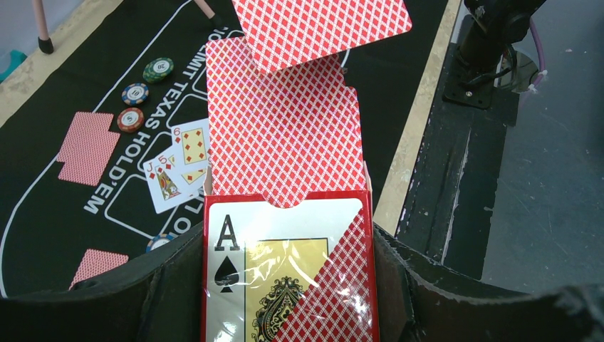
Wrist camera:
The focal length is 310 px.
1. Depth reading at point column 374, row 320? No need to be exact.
~6 cm
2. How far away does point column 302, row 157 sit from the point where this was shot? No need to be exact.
~12 cm
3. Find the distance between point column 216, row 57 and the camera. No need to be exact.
~14 cm
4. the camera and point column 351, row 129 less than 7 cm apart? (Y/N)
N
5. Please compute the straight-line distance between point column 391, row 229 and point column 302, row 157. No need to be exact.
~31 cm
